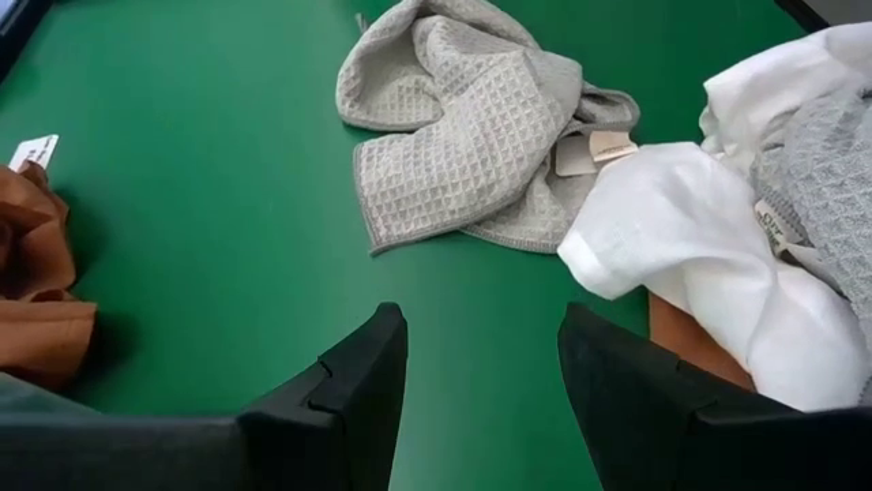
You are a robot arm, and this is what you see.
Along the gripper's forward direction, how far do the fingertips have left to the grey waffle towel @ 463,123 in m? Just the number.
0.191
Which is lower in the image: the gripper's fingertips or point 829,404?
point 829,404
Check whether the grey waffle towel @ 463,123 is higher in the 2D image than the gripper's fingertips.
yes
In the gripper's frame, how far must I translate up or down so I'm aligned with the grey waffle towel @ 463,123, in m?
0.036 up
